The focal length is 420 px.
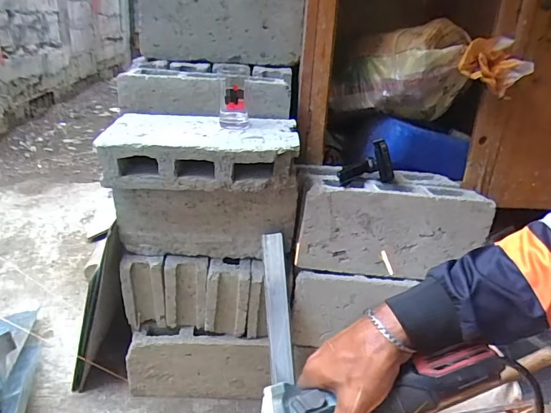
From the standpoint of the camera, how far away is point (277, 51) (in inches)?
41.74

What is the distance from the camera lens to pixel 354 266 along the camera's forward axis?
0.931 metres

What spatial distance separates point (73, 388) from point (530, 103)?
1359 mm

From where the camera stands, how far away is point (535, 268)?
1.150 ft

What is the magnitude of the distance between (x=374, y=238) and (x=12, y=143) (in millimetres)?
2398

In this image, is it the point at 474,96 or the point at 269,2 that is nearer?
the point at 269,2

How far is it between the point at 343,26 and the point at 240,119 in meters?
0.455

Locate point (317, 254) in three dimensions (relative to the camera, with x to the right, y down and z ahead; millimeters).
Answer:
(92, 104, 920)

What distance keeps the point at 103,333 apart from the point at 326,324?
1.825 ft

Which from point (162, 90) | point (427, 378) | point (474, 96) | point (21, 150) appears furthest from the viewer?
point (21, 150)

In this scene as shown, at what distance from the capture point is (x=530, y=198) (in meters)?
1.135

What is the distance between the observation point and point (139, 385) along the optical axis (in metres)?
1.042

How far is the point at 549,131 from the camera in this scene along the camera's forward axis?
1.076 m

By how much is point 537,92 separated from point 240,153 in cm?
77.1

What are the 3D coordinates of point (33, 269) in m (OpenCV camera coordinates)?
(-0.893, 0.233, 1.519)

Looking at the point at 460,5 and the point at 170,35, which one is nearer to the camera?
the point at 170,35

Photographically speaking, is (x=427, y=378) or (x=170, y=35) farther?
(x=170, y=35)

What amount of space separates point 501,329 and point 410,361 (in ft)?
0.268

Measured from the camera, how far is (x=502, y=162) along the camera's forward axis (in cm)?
109.6

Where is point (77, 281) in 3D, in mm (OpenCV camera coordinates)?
(-713, 269, 1487)

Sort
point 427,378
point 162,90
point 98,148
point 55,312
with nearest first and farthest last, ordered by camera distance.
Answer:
point 427,378 < point 98,148 < point 162,90 < point 55,312

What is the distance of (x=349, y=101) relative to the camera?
3.605 ft

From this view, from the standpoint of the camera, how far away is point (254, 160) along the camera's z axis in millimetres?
804
